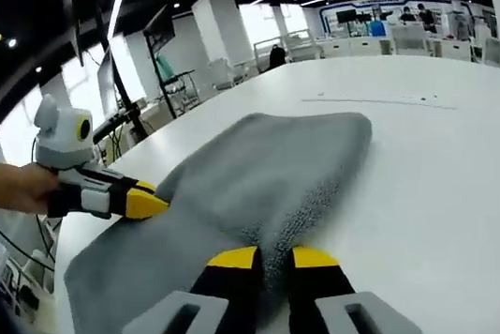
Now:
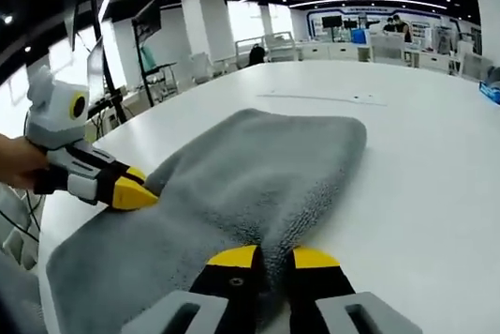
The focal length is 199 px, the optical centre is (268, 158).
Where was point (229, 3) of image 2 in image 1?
[241, 6]
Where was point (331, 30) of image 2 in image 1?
[347, 25]
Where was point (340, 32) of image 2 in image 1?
[355, 26]
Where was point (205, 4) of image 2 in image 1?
[217, 9]
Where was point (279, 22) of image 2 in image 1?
[293, 21]
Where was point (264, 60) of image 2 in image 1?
[285, 60]
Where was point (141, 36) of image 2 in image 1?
[155, 46]
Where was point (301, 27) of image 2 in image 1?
[316, 25]
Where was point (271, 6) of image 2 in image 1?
[282, 6]
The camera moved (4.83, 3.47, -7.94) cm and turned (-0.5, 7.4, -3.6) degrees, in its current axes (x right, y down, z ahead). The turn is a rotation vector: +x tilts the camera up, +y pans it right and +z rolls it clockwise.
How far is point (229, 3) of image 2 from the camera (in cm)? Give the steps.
In image 1: (241, 6)
Lens distortion: too large to triangulate
Depth by eye ≈ 430.0 cm
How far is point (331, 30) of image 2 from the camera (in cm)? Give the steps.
In image 1: (347, 25)
Lens distortion: too large to triangulate
Depth by eye ≈ 467.6 cm
